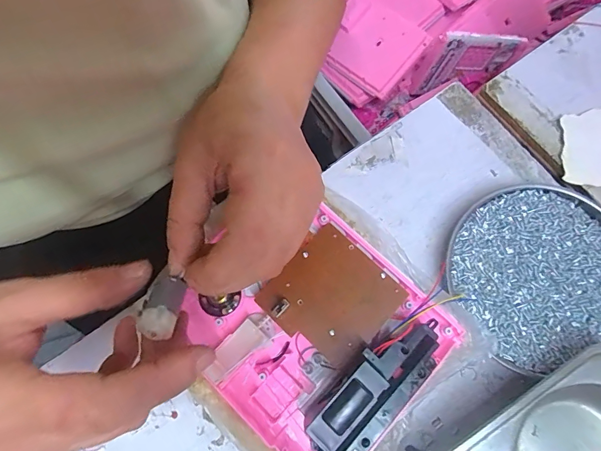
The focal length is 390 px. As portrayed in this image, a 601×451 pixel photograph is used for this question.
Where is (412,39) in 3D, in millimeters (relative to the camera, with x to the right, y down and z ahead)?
(185, -307, 637)

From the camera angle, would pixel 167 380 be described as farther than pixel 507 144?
No

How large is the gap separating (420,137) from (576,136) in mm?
123

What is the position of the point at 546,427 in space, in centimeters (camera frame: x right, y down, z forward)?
(16.5, 13.5, 25.7)

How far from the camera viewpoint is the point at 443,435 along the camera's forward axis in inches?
10.45

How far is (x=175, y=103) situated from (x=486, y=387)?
0.284 meters

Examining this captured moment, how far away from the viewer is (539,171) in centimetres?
31.8

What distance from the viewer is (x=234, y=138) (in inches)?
7.16

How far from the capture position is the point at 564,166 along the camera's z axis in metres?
0.305

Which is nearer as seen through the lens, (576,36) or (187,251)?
(187,251)

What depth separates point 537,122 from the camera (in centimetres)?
31.6

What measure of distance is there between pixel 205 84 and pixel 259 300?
0.462ft

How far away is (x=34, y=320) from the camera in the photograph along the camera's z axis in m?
0.173

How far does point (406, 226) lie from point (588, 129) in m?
0.170

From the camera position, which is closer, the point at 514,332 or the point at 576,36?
the point at 514,332

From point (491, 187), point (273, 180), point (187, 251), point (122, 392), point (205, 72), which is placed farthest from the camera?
point (491, 187)

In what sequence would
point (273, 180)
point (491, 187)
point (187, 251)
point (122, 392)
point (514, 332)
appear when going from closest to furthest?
1. point (122, 392)
2. point (273, 180)
3. point (187, 251)
4. point (514, 332)
5. point (491, 187)

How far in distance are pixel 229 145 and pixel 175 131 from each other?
0.087 metres

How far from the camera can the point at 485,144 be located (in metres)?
0.328

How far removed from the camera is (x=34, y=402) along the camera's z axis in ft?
0.460

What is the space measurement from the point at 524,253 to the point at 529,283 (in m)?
0.021

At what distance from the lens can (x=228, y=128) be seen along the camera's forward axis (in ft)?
0.610

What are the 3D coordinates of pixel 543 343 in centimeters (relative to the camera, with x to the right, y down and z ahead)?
(16.5, 8.0, 25.9)
